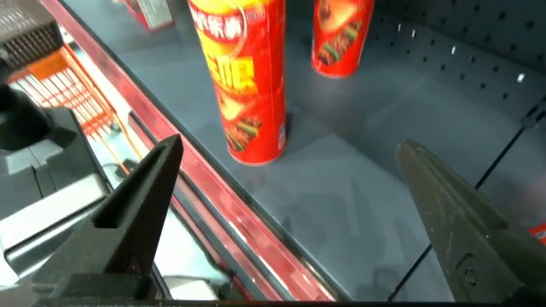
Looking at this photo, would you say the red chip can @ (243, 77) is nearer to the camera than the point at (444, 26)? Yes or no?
Yes
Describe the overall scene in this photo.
A gripper with two dark jaws reaches toward a grey shelf with a perforated back panel, where two red cylindrical cans with food pictures stand. A red strip runs along the shelf's front edge. Beyond it at the left are an orange basket and some dark equipment.
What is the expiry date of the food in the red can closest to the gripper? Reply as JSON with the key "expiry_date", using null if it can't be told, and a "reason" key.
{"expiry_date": null, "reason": "No expiry date can be read in the photo, so it can't be told."}
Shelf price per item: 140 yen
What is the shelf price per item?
140 yen
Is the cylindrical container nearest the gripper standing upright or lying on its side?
Standing upright
